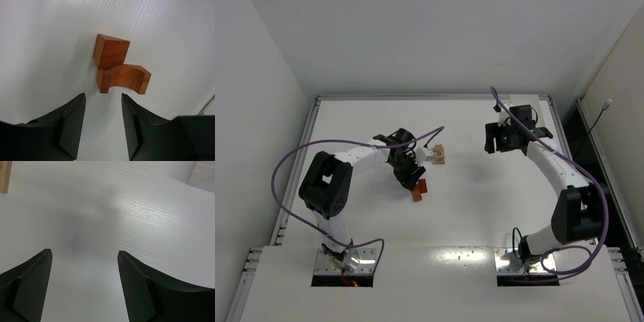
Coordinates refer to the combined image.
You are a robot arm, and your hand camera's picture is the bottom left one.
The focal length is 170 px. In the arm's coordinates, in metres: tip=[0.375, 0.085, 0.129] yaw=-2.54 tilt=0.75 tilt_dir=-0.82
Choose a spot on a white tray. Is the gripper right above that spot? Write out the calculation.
White tray: pixel (205, 165)
Going straight down, the gripper lands at: (94, 233)
Offset right in the image ≈ 0.154 m
Offset up in the image ≈ 0.101 m
Image right, in the arm's axes = (cos(yaw), sin(yaw)) = (cos(-2.54), sin(-2.54)) = (-0.824, -0.566)
Image up, in the arm's axes = (-sin(yaw), cos(yaw)) = (0.566, -0.824)
Move = offset right * image right + offset up * image up = 0.154 * (-0.824, -0.566) + 0.101 * (0.566, -0.824) = (-0.070, -0.170) m
Goal = tip + move = (0.375, 0.085) + (-0.070, -0.170) = (0.305, -0.085) m
Length of the move = sqrt((-0.070)^2 + (-0.170)^2) = 0.184 m
Lined up (within 0.02 m)? 0.184 >= 0.02, so no
